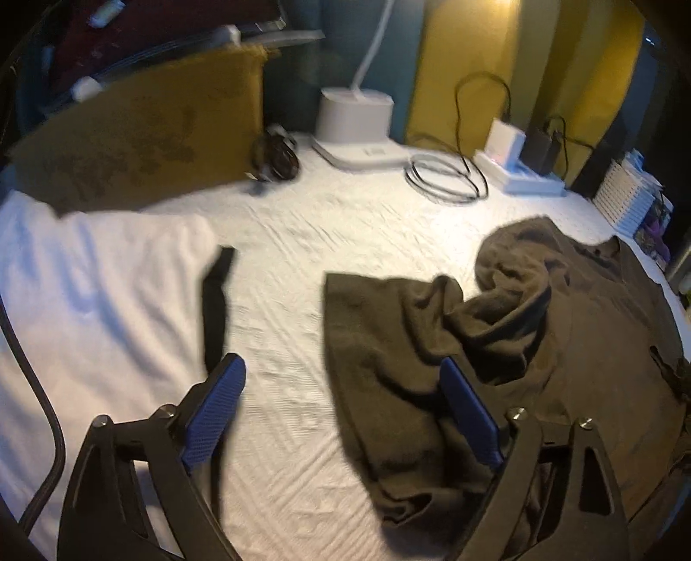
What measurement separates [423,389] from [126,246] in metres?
0.189

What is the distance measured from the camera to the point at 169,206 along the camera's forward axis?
0.654ft

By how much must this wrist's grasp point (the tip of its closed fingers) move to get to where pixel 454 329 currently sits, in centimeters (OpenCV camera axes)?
(6.1, -1.1, 0.5)

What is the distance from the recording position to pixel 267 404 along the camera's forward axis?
0.116 metres

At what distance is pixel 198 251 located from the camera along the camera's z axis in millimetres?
133

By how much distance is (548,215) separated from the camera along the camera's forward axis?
276mm

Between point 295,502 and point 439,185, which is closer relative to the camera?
point 295,502

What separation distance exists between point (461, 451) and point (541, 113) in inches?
18.61

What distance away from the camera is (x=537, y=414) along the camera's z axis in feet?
0.363

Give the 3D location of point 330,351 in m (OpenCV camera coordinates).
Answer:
(-0.007, 0.034, 0.134)

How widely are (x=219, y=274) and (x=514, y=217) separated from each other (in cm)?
30.1

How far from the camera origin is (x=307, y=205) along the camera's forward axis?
0.705ft

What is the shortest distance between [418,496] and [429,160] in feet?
1.146

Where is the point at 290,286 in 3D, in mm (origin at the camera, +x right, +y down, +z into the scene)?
(-33, 0, 162)

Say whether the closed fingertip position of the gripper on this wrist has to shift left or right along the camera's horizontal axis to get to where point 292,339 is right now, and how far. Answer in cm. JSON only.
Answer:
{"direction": "left", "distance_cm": 2.8}

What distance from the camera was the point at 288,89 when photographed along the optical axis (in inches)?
10.04

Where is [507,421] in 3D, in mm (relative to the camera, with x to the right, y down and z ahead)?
(51, 43, 64)

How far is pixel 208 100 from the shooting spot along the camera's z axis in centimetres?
15.4

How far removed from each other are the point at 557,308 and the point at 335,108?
29.1 centimetres

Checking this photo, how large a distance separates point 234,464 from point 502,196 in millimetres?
370

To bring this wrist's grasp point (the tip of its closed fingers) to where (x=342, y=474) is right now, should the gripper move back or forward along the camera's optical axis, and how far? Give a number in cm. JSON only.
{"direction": "back", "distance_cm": 3.1}

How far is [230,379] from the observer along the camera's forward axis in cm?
9.9

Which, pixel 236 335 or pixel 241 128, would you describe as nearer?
pixel 236 335

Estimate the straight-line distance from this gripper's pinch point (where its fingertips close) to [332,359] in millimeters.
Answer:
6

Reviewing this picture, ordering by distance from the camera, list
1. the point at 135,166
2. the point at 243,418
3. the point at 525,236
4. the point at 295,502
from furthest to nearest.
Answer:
the point at 525,236, the point at 135,166, the point at 243,418, the point at 295,502

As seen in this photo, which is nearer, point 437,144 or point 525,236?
point 525,236

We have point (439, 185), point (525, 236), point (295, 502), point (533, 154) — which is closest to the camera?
point (295, 502)
